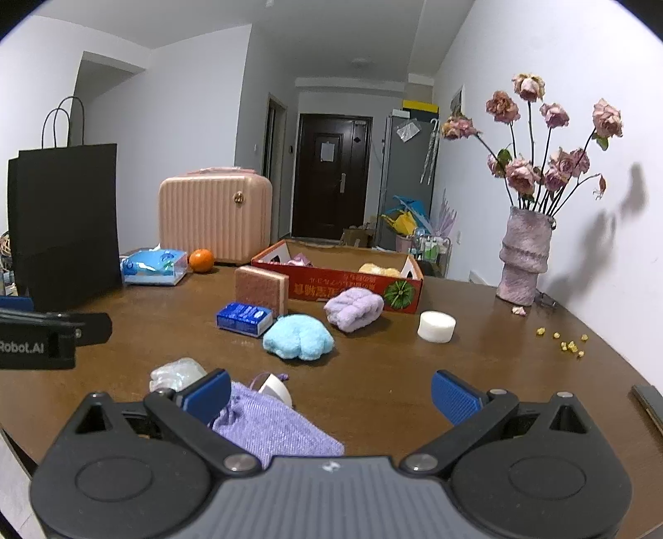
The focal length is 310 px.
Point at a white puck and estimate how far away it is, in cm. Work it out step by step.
Position in the image: (436, 326)
Edges: (418, 324), (454, 330)
Apparent span = √((454 - 418)² + (330 - 324)²) = 36 px
Real span ≈ 5.9 cm
Distance from the camera = focal length × real span / apparent span = 310 × 5.9 / 36 = 50.8 cm
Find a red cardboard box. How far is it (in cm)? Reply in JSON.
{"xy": [338, 276], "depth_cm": 56.3}
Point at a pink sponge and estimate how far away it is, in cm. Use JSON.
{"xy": [261, 288], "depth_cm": 50.0}
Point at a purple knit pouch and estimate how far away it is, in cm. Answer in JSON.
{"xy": [269, 423], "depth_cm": 23.5}
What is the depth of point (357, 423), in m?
0.297
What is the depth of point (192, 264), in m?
0.689
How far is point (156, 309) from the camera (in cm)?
49.8
